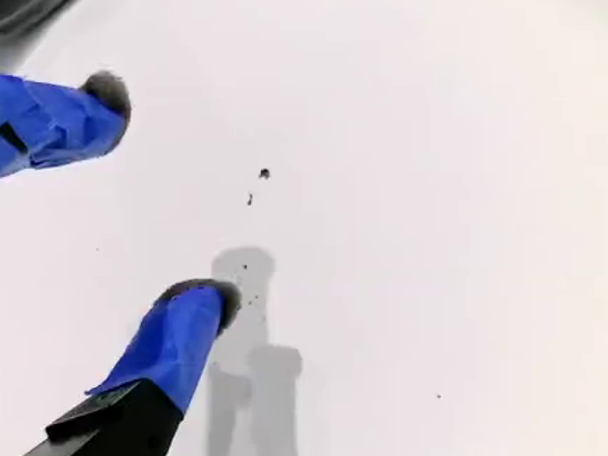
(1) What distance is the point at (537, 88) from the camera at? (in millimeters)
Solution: 143 millimeters
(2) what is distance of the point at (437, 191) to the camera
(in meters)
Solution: 0.15 meters
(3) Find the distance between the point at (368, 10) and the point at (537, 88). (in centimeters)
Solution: 6 centimeters
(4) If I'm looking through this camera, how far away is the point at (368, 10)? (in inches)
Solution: 7 inches
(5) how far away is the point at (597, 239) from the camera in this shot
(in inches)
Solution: 5 inches
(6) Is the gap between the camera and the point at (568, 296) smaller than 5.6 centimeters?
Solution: no
